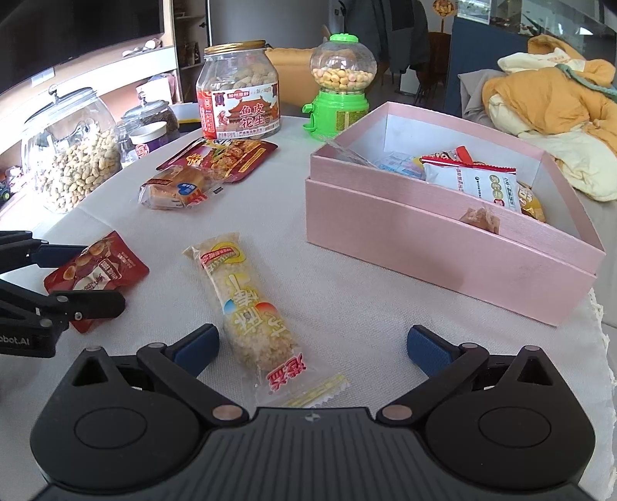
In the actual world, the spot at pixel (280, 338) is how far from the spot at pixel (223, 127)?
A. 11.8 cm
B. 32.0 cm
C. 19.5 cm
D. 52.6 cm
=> B.
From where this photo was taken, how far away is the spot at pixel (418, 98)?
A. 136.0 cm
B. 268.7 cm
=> B.
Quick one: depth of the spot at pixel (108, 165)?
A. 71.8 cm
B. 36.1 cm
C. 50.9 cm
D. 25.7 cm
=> C.
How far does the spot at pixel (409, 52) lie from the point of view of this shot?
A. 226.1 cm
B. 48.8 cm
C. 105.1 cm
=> C.
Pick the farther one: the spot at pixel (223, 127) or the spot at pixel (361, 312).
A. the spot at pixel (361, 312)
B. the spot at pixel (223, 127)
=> B.
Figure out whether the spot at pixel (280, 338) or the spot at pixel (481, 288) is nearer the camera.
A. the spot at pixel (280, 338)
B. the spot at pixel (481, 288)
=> A.
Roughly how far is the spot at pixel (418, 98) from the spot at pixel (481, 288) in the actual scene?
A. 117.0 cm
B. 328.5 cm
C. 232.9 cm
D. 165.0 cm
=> B.
